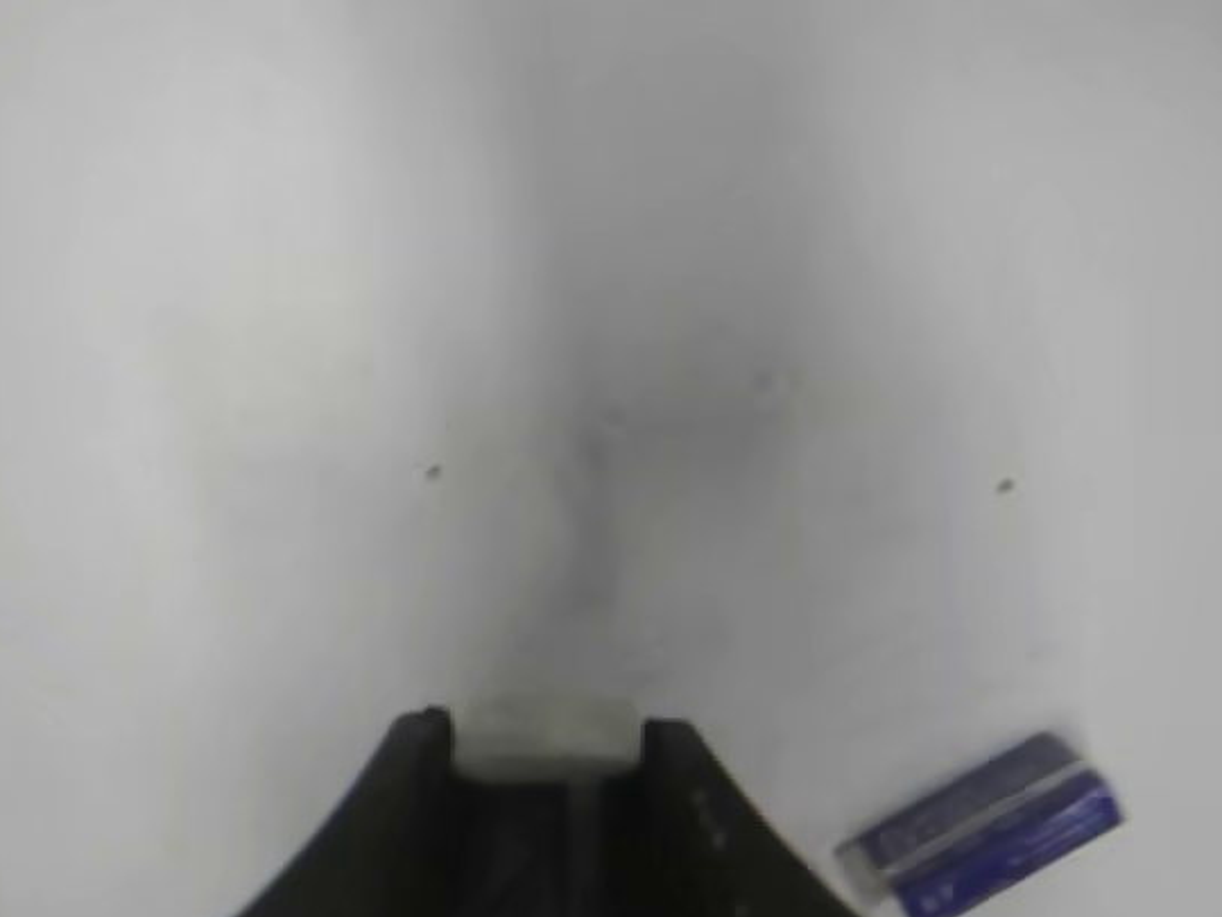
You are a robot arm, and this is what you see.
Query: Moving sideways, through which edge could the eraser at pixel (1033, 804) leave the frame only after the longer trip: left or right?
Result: left
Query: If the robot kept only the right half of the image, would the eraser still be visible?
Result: yes
